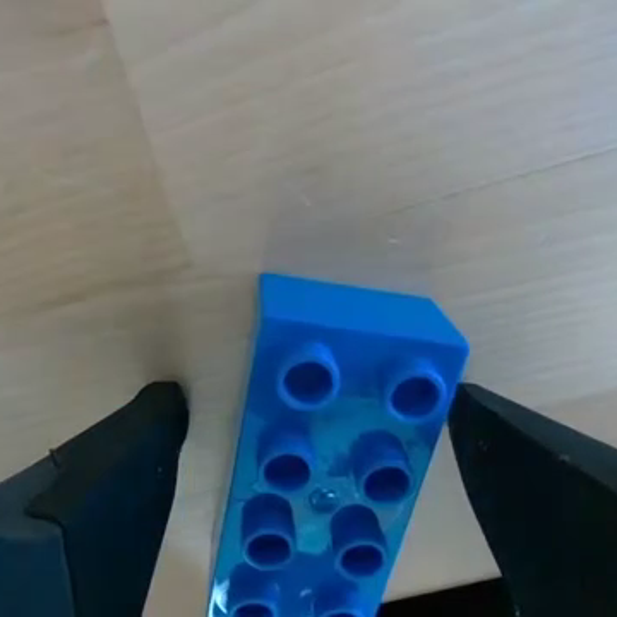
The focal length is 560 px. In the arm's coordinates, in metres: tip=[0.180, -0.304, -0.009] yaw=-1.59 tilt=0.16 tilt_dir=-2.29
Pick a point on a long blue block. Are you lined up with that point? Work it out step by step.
Long blue block: at (340, 463)
Where the gripper would land: (305, 411)
Error right in the picture ≈ 0.002 m
Error up in the picture ≈ 0.002 m
Picture right, in the arm's axes = (cos(yaw), sin(yaw)) = (cos(-1.59), sin(-1.59)) = (-0.019, -1.000)
Picture up, in the arm's axes = (-sin(yaw), cos(yaw)) = (1.000, -0.019)
Move = error right * picture right + error up * picture up = 0.002 * (-0.019, -1.000) + 0.002 * (1.000, -0.019) = (0.002, -0.002) m
Target = tip + move = (0.180, -0.304) + (0.002, -0.002) = (0.182, -0.306) m
Length of the move = sqrt(0.002^2 + (-0.002)^2) = 0.003 m
Lined up (within 0.02 m)? 0.003 < 0.02, so yes
